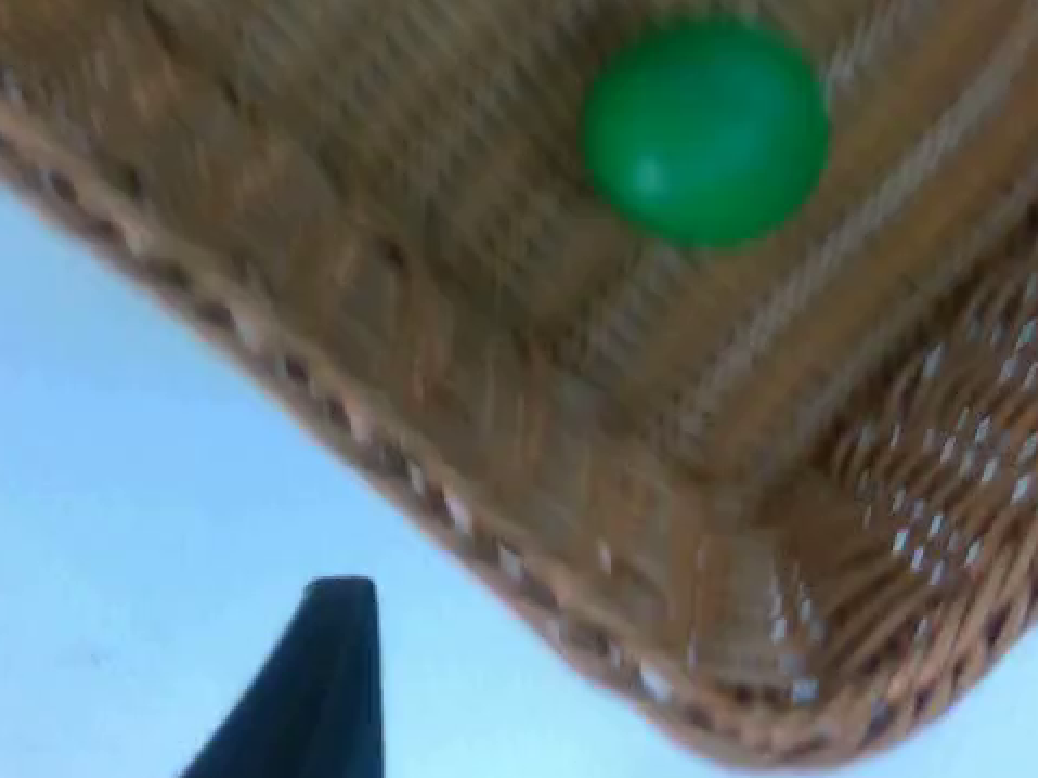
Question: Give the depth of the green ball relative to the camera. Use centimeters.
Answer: 23.6

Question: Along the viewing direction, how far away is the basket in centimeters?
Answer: 26.2

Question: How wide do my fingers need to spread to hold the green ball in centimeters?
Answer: 4.4

